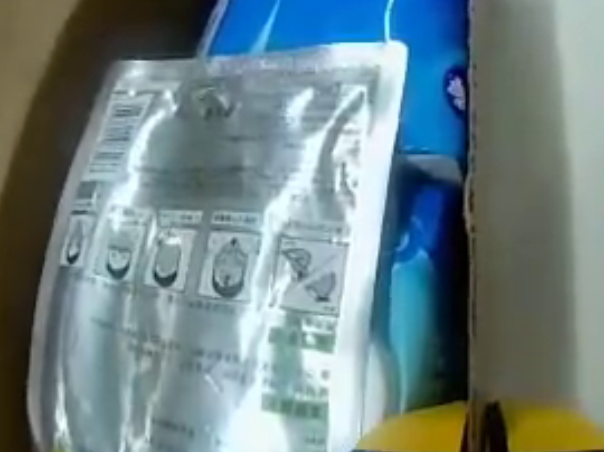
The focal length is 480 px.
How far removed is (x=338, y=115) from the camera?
0.124 metres

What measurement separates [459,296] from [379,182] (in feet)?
0.114

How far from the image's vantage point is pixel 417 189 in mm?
118

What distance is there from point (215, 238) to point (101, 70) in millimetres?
100

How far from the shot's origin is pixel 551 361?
0.136 meters

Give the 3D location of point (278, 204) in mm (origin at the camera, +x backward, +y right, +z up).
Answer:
(-122, -6, 5)

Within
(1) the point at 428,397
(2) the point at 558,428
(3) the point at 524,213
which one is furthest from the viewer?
(3) the point at 524,213

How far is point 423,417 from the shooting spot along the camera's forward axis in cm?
9.6

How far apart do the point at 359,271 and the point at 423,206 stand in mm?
25

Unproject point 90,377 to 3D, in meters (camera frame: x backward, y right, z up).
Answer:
(-0.129, -0.068, -0.044)

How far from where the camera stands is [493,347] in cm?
14.6

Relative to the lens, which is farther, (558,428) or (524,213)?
(524,213)

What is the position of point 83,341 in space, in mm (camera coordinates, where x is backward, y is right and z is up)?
(-134, -71, -35)

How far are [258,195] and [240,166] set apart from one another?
1.1 centimetres

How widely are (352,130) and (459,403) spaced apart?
0.240 feet

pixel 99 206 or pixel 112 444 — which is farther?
pixel 99 206

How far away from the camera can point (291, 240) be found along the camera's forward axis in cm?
11.7

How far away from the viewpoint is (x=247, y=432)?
0.358 ft

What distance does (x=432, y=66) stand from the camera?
0.402ft

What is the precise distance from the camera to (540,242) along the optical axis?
0.149 m

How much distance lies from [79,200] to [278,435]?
0.330 feet

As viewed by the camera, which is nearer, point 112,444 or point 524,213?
point 112,444

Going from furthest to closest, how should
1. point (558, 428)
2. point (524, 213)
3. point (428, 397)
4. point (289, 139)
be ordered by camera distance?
point (524, 213) > point (289, 139) > point (428, 397) > point (558, 428)
